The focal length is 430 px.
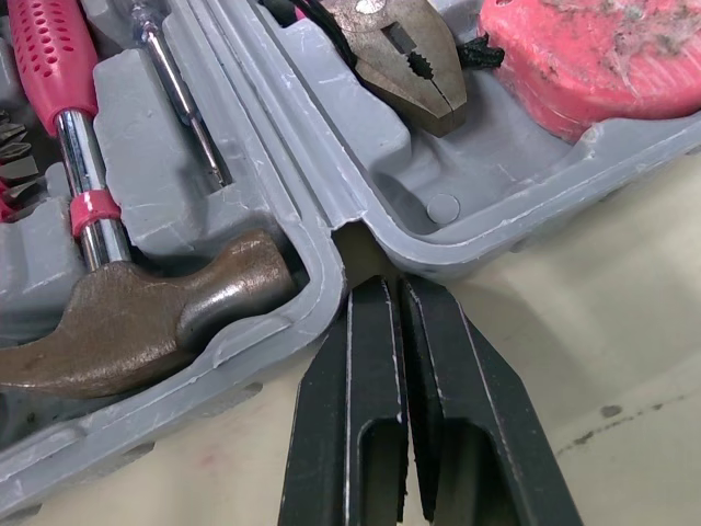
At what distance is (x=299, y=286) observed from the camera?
3.61 inches

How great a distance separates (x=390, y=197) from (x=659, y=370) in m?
0.072

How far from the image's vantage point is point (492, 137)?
0.111 metres

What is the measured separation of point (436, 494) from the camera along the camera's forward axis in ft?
0.209

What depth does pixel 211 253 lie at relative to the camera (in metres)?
0.105

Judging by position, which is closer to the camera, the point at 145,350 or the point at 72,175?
the point at 145,350

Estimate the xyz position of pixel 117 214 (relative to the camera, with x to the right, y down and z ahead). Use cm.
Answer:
(-5.7, -1.1, 10.4)

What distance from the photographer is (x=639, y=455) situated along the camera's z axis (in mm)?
89

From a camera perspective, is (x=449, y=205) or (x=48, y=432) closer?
(x=48, y=432)

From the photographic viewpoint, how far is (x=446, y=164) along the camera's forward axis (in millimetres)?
110

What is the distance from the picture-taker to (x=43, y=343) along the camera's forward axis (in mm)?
87

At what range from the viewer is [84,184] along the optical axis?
10.8 centimetres

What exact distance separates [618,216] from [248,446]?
101 mm

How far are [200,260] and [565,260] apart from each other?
0.087m

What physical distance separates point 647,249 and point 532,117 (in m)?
0.042

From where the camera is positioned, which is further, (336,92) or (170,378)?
(336,92)

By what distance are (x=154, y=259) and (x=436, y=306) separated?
0.067 meters

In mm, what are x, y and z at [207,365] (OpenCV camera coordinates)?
(-27, 20, 82)

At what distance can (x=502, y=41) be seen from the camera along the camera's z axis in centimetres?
10.6

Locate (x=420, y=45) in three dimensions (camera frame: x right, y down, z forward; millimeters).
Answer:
(17, -55, 109)

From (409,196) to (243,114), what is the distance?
45 millimetres
